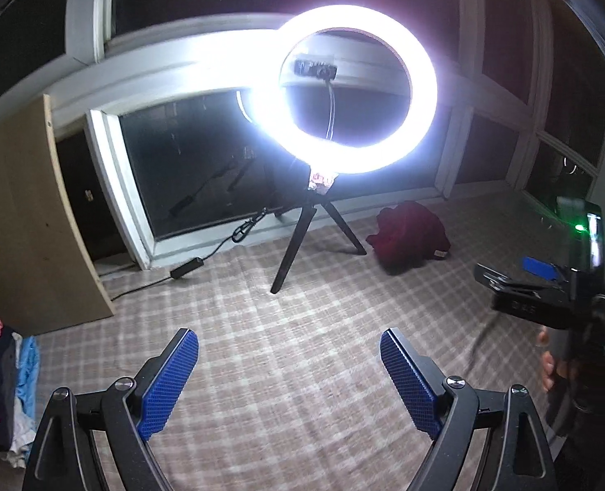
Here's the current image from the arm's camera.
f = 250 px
| farther object (the spot at [255, 452] | the spot at [201, 395]) | the spot at [201, 395] |
| farther-by the spot at [438, 160] vs the spot at [306, 103] | 34.6 centimetres |
| front-most of the spot at [234, 298], the spot at [415, 437] | the spot at [415, 437] |
